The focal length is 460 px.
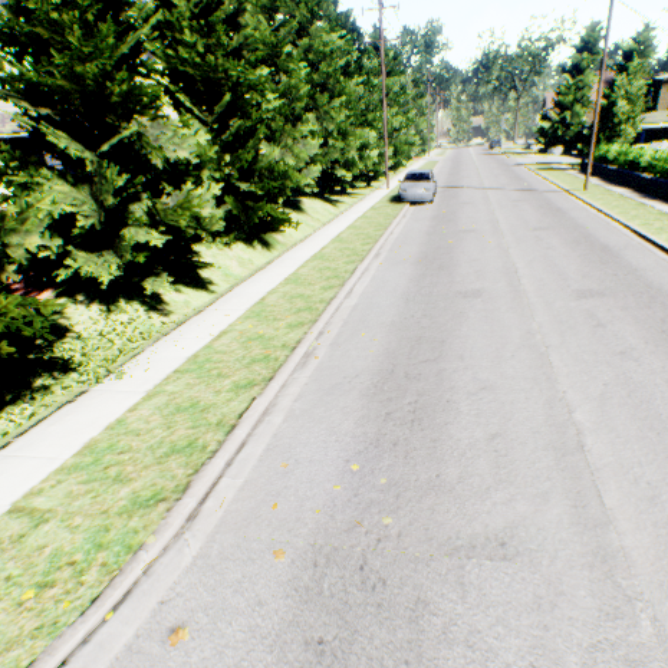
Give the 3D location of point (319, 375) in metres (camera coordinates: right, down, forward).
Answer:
(-0.23, 0.74, 7.89)

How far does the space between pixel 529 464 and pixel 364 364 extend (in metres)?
3.57

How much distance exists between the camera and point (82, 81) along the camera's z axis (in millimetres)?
9091

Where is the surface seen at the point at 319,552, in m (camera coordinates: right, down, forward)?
(-0.14, 2.14, 4.36)

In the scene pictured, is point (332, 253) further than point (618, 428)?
Yes

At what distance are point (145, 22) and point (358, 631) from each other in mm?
11683

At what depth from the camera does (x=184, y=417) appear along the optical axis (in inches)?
268

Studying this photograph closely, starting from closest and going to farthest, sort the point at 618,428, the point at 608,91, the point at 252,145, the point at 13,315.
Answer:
1. the point at 618,428
2. the point at 13,315
3. the point at 252,145
4. the point at 608,91

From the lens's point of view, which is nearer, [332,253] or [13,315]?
[13,315]

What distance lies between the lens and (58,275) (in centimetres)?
1216

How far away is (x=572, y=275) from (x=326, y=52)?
17.5 m

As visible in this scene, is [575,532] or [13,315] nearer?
[575,532]

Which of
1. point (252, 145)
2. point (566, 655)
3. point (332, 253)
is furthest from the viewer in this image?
point (332, 253)

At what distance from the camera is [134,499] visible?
5.23 metres

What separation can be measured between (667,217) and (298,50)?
17549 mm

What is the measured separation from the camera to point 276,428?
21.3ft

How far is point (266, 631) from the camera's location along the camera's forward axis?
3.65 m

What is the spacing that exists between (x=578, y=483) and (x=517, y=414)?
4.81 ft

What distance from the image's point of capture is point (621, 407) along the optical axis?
606 cm

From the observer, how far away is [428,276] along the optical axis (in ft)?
42.2

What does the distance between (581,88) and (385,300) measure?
6286 cm

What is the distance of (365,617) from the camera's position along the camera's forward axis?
12.0ft

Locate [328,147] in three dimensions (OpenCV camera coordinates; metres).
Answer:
(-0.22, -9.44, 24.40)
